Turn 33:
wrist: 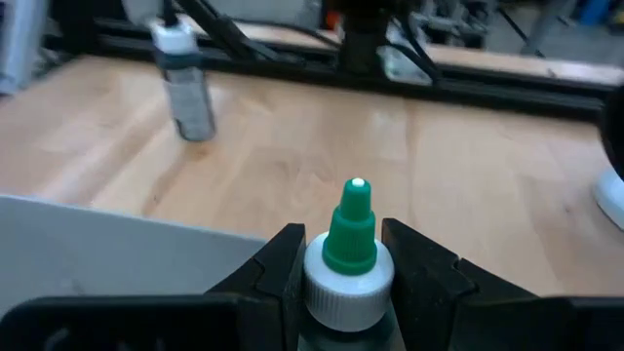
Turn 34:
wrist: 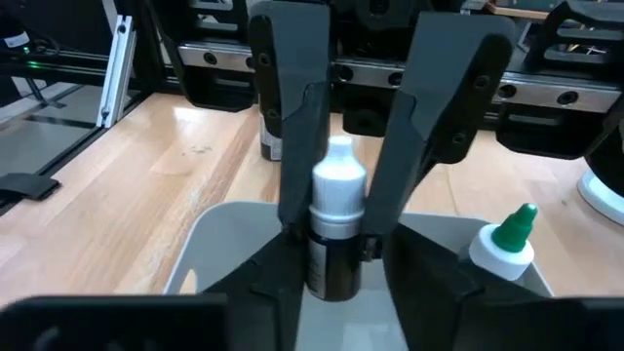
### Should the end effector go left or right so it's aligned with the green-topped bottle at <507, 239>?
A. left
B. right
B.

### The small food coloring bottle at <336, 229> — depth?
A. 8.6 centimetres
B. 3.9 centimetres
A.

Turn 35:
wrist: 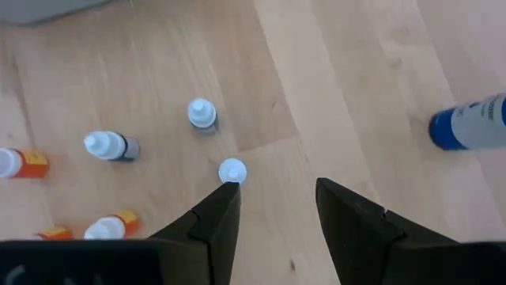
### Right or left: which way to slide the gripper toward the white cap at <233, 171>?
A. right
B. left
B.

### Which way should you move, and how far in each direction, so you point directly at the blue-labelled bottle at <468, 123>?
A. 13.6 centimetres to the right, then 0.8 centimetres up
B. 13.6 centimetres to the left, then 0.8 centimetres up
A.

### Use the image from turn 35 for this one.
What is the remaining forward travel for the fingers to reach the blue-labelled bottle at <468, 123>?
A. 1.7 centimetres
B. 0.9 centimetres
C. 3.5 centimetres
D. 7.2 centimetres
D.

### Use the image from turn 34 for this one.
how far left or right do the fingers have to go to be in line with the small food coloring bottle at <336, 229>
0.4 centimetres to the left

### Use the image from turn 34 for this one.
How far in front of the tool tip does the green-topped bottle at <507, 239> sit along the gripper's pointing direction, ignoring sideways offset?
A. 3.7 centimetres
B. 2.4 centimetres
A.

